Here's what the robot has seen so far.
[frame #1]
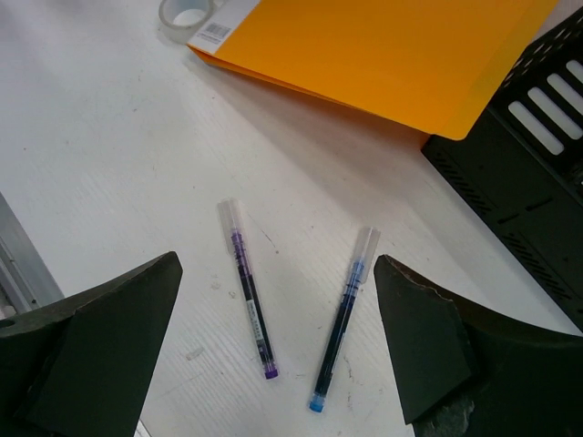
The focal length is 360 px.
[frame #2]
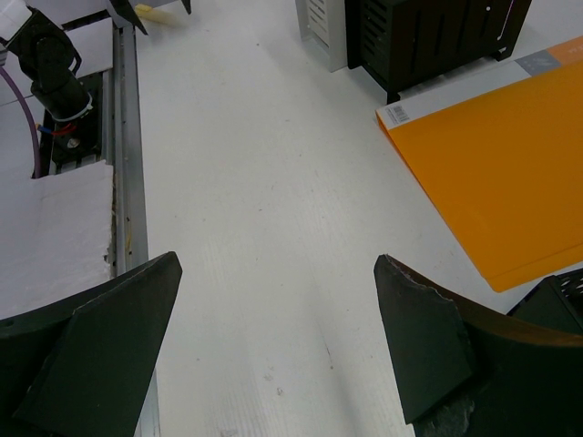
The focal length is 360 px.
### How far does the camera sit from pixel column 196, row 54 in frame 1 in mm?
Approximately 321 millimeters.

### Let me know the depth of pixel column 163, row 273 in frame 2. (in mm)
Pixel column 163, row 273 in frame 2 sits about 133 millimeters away.

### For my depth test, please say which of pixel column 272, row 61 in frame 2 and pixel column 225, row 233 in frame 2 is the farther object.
It's pixel column 272, row 61 in frame 2.

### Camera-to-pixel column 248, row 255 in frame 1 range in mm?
Maybe 286 millimeters.

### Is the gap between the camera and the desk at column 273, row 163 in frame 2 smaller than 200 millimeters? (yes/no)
No.

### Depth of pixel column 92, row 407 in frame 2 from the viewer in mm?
It's roughly 87 millimeters from the lens.

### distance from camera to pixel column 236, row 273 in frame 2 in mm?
Around 367 millimeters.

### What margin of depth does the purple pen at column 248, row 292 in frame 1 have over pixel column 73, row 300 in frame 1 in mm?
About 178 millimeters.

